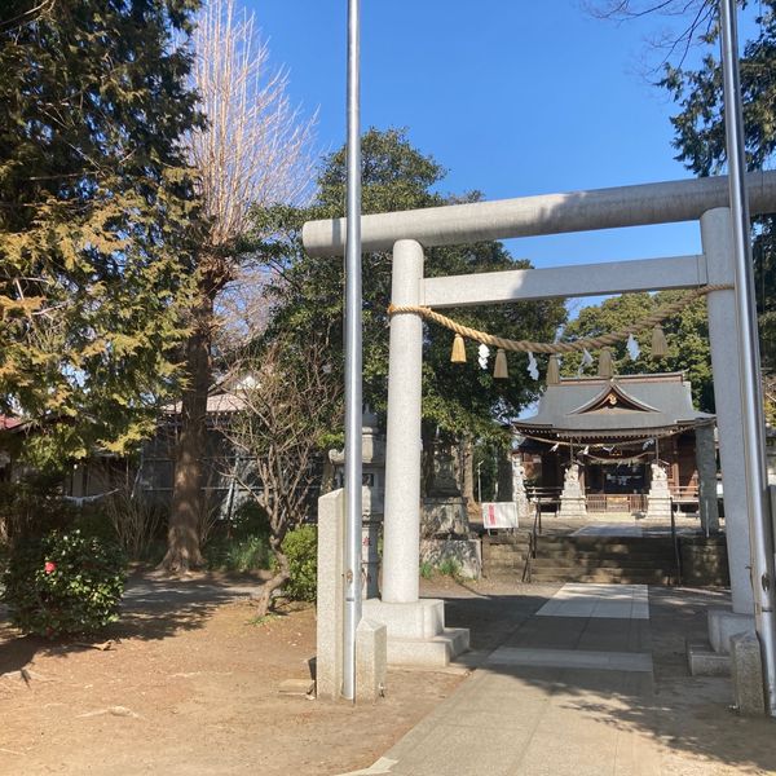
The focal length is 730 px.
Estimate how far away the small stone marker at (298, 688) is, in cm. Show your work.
Edges: (278, 687), (314, 689)
True size parallel to the image plane ≈ 32.0 cm
Size in pixels = √((314 − 278)² + (689 − 687)²) = 36 px
Distance from the camera = focal length × true size / size in pixels = 730 × 32.0 / 36 = 648.9 cm
